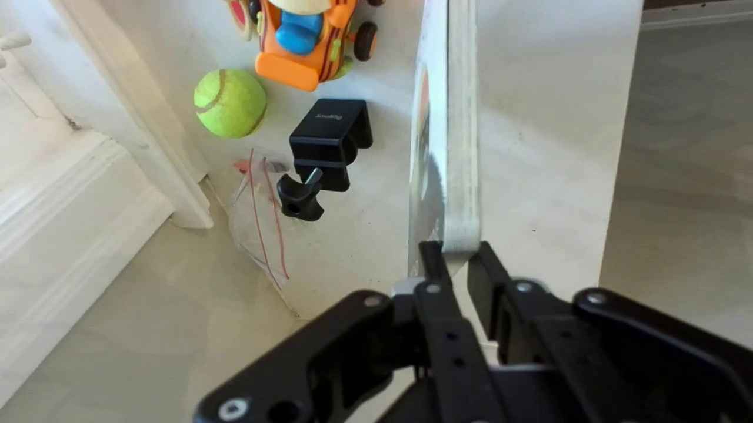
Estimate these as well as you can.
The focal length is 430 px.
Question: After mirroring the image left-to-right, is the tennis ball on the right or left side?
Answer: right

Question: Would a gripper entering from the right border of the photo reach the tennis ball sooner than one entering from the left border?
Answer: no

